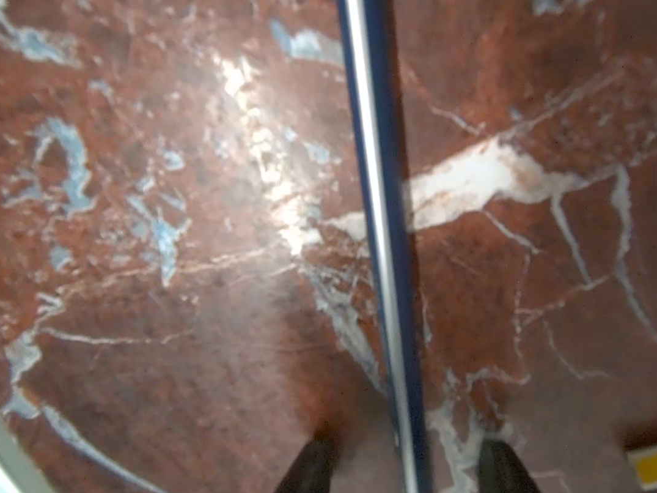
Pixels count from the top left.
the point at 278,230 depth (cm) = 8
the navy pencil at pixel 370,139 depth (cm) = 7
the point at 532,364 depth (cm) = 8
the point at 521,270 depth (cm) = 7
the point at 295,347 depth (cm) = 9
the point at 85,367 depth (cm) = 10
